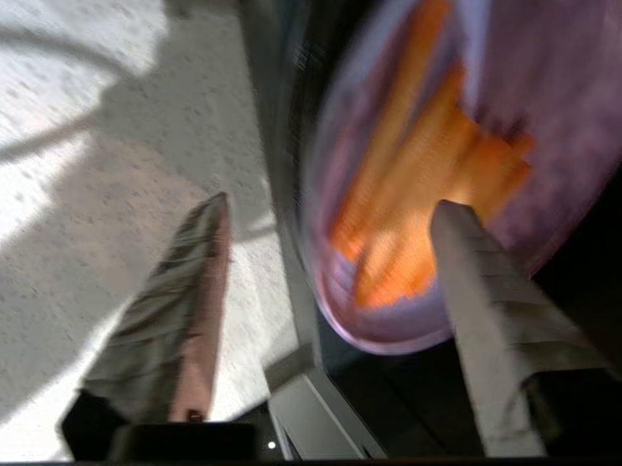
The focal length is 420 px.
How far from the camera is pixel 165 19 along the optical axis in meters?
0.176

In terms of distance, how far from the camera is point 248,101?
0.701 feet

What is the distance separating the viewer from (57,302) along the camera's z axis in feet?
0.700

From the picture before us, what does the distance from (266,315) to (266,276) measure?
37 millimetres

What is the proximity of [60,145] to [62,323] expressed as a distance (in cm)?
10.0

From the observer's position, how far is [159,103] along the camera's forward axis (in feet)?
0.629

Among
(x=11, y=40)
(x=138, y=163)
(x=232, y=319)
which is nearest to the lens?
(x=11, y=40)

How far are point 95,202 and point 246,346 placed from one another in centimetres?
16.4

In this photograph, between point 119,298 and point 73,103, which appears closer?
point 73,103

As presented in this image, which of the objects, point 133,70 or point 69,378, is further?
point 69,378

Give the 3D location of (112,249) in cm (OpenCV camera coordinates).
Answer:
(-10.3, 0.9, 21.5)

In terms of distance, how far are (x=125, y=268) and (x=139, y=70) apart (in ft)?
0.340

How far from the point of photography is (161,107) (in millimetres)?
193

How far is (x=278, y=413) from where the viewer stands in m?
0.316

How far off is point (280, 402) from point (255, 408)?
2.31 inches

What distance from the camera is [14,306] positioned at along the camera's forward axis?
201mm

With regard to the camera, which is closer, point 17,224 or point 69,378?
point 17,224

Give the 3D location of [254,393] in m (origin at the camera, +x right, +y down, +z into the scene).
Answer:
(-0.048, 0.135, 0.351)

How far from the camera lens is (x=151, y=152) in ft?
0.660

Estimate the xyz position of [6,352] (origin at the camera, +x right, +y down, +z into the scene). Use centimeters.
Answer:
(-15.8, 6.2, 21.1)

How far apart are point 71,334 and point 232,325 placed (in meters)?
0.103

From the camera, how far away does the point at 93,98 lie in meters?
0.175

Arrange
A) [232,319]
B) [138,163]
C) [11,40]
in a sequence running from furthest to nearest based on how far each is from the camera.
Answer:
[232,319] → [138,163] → [11,40]
